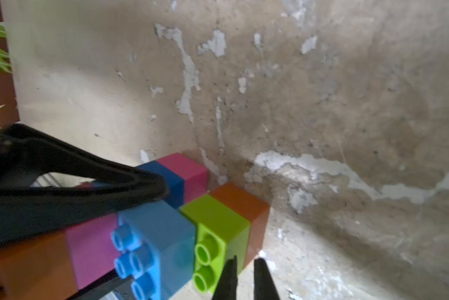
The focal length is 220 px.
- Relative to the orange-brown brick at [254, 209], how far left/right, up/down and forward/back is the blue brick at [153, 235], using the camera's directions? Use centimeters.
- left 4.5 centimetres, then down 0.4 centimetres, then back 2.4 centimetres
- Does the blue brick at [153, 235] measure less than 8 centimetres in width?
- yes
